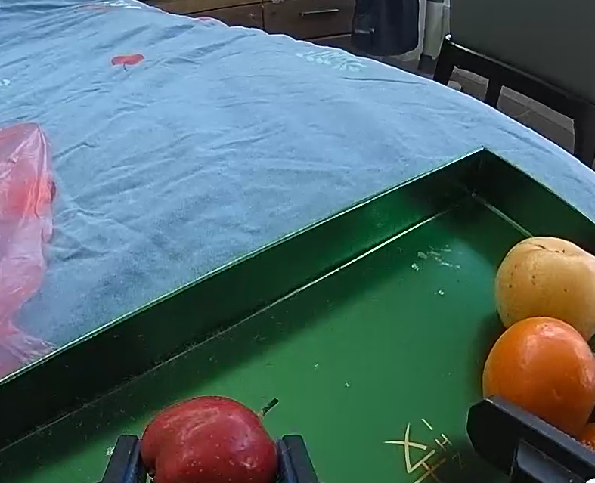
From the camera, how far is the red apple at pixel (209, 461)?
Approximately 93 mm.
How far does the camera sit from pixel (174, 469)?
Approximately 91 mm.
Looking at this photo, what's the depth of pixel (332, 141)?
Approximately 307 mm.
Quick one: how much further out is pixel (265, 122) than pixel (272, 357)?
Approximately 155 mm.
